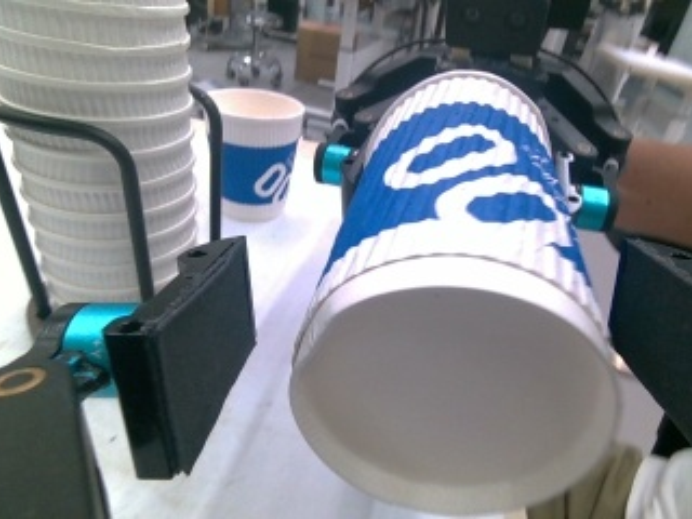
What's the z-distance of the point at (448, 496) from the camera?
Estimated at 3.6 in.
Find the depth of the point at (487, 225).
The camera is 3.2 in from the point at (487, 225).
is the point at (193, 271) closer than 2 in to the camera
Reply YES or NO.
NO.
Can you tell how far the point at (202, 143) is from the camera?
That's 21.4 in.
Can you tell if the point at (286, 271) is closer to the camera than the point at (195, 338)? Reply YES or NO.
NO.
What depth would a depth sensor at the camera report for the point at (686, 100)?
The point at (686, 100) sits about 102.8 in away.
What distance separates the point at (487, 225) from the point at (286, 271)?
approx 10.9 in
